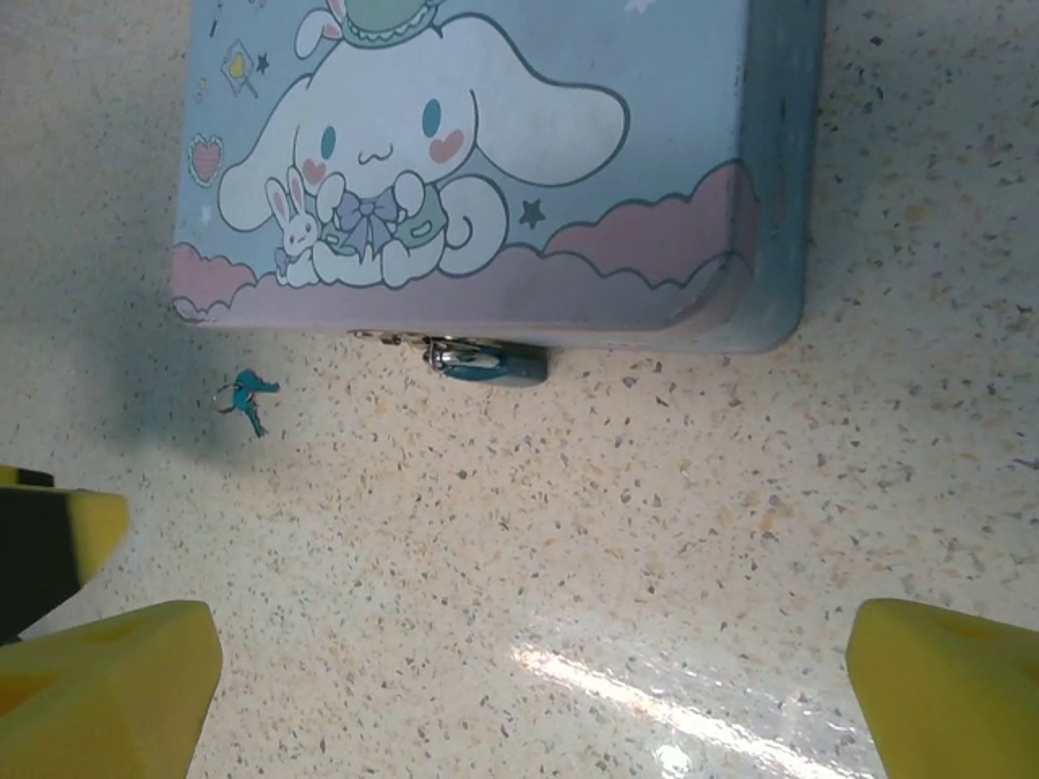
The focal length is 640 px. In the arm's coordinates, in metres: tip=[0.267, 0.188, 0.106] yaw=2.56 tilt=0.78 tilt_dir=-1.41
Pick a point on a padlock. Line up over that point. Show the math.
Padlock: at (489, 362)
Spot straight below the gripper: (726, 547)
Offset right in the picture ≈ -0.056 m
Offset up in the picture ≈ 0.052 m
Picture right, in the arm's axes = (cos(yaw), sin(yaw)) = (cos(2.56), sin(2.56)) = (-0.836, 0.549)
Picture up, in the arm's axes = (-sin(yaw), cos(yaw)) = (-0.549, -0.836)
Move = offset right * picture right + offset up * picture up = -0.056 * (-0.836, 0.549) + 0.052 * (-0.549, -0.836) = (0.018, -0.074) m
Target = tip + move = (0.267, 0.188) + (0.018, -0.074) = (0.285, 0.114) m
Length of the move = sqrt(0.018^2 + (-0.074)^2) = 0.076 m
Lined up to begin with (within 0.02 m)? 0.076 >= 0.02, so no
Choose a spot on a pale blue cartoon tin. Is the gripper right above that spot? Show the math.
Pale blue cartoon tin: at (489, 163)
Spot straight below the gripper: (726, 547)
Offset right in the picture ≈ -0.022 m
Offset up in the picture ≈ 0.085 m
Picture right, in the arm's axes = (cos(yaw), sin(yaw)) = (cos(2.56), sin(2.56)) = (-0.836, 0.549)
Picture up, in the arm's axes = (-sin(yaw), cos(yaw)) = (-0.549, -0.836)
Move = offset right * picture right + offset up * picture up = -0.022 * (-0.836, 0.549) + 0.085 * (-0.549, -0.836) = (-0.028, -0.083) m
Target = tip + move = (0.267, 0.188) + (-0.028, -0.083) = (0.239, 0.105) m
Length of the move = sqrt((-0.028)^2 + (-0.083)^2) = 0.088 m
Lined up (within 0.02 m)? 0.088 >= 0.02, so no
